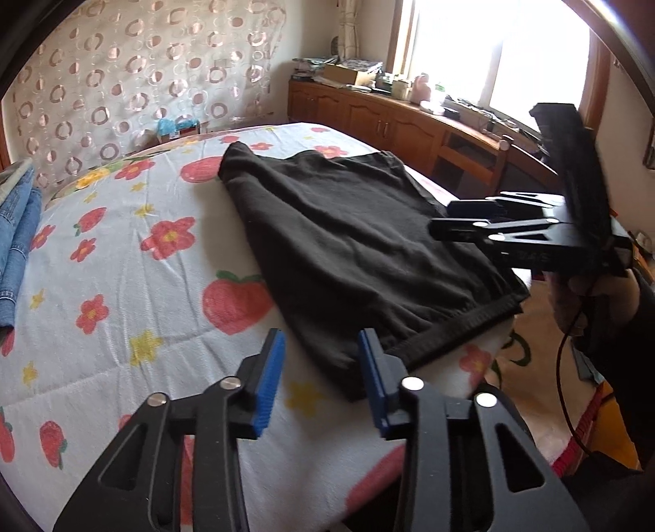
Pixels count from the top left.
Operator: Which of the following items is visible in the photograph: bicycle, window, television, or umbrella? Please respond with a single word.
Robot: Window
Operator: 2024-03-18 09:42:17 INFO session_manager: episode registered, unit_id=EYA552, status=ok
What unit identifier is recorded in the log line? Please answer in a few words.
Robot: EYA552
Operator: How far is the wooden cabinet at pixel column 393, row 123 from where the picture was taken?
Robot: By my estimate, the wooden cabinet at pixel column 393, row 123 is 46.7 in from the camera.
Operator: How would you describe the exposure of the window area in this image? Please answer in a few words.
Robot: Overexposed by bright daylight
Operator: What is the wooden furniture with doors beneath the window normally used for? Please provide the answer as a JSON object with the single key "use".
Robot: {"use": "storing household items"}
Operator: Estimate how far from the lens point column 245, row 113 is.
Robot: The range from the camera to point column 245, row 113 is 64.3 in.
